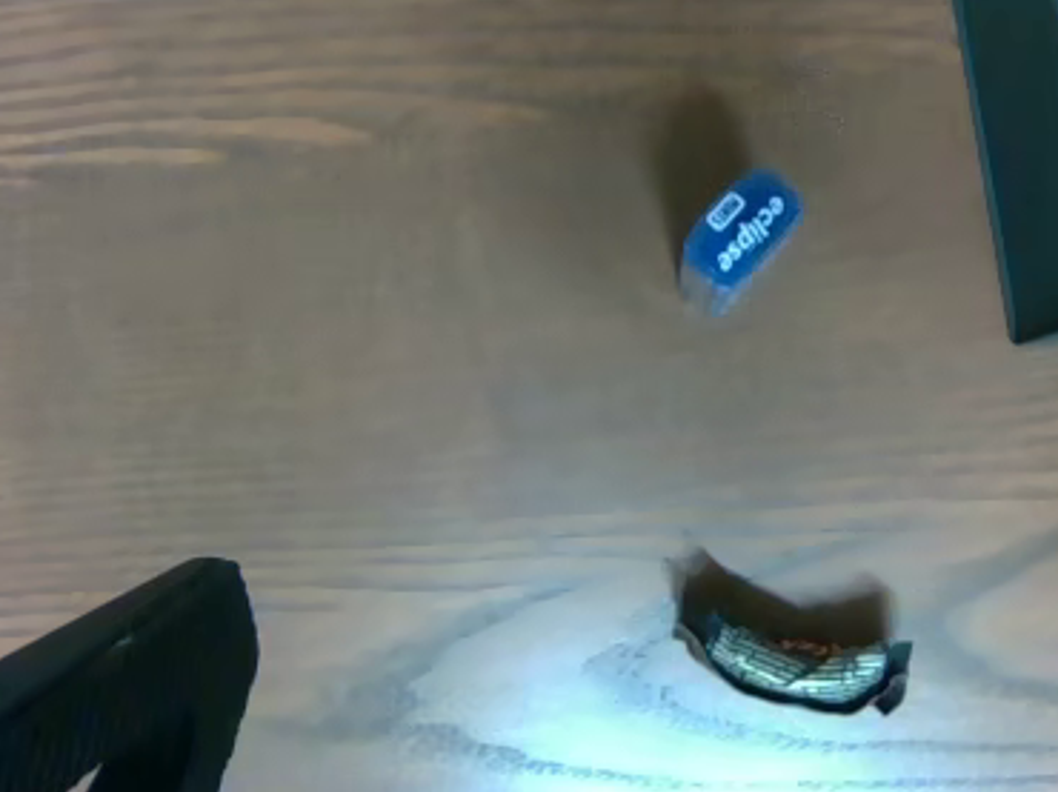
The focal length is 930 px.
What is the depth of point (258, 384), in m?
0.357
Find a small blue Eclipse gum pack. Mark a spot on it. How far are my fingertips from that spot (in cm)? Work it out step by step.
Where the fingertips would meet: pixel (658, 612), depth: about 9.5 cm
Small blue Eclipse gum pack: pixel (739, 238), depth: about 28.7 cm
Forward = object depth - fingertip depth = 28.7 - 9.5 = 19.2 cm
Right of the fingertips: about 2.3 cm
Down from the fingertips: about -4.7 cm
Distance = sqrt(forward^2 + right^2 + down^2) = sqrt(19.2^2 + 2.3^2 + (-4.7)^2) = 19.9 cm
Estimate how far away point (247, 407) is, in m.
0.355
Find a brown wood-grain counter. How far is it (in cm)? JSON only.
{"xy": [175, 198], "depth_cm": 37.0}
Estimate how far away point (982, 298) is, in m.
0.363
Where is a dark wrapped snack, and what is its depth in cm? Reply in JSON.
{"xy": [796, 656], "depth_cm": 31.2}
